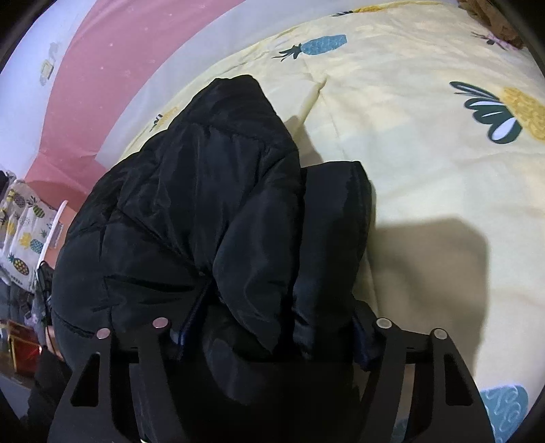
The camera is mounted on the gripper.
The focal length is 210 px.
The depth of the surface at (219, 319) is 3.4 inches.
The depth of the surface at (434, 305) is 3.0 inches.
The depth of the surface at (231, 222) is 3.9 inches.
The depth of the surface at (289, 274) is 3.2 inches.
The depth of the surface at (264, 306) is 3.1 inches.
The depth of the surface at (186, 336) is 2.7 inches.
